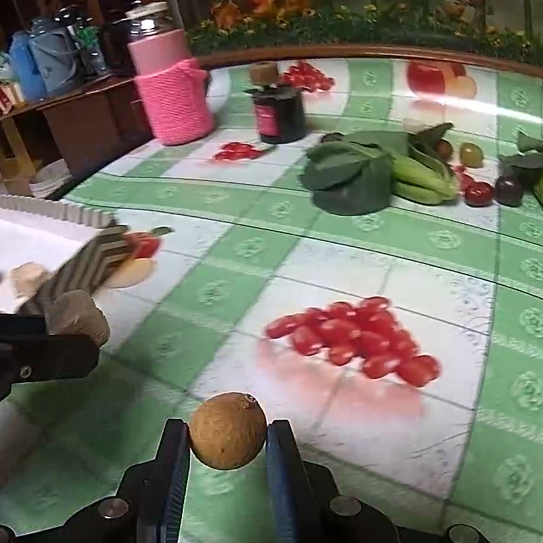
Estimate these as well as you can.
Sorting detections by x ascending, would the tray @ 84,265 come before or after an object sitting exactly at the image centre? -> before
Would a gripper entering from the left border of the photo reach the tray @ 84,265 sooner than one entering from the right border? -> yes
